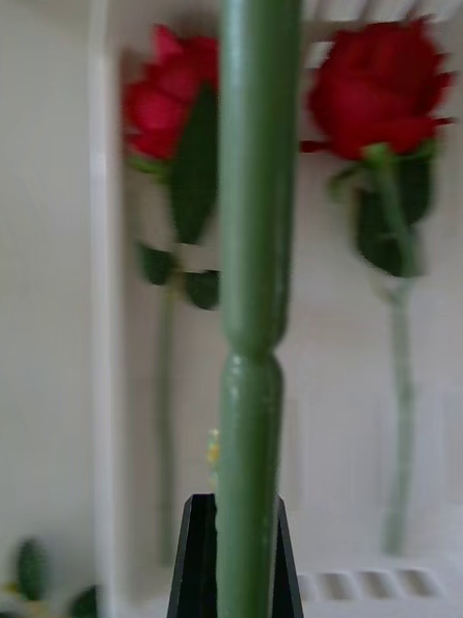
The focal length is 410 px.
How far apart, point to point, are the surface at (342, 225) and the surface at (398, 363)? The distance separating the surface at (342, 225) and the surface at (398, 363) is roughly 9.8 cm.
How far apart, point to point, are the surface at (46, 520) and the surface at (48, 559)? The distance separating the surface at (46, 520) and the surface at (48, 559) is roughly 2.5 cm.
How far apart, point to point, are the surface at (420, 406) and the surface at (23, 534)? The distance separating the surface at (420, 406) and the surface at (23, 534) is roughly 27.5 cm.
How far does the camera sit from the surface at (398, 363)? In camera coordinates, the surface at (398, 363) has a depth of 27.1 cm.
What's the depth to the surface at (420, 406)? The z-distance from the camera to the surface at (420, 406) is 27.1 cm.
Tell me the distance from the camera to the surface at (342, 225). The camera is separated from the surface at (342, 225) by 26.9 cm.
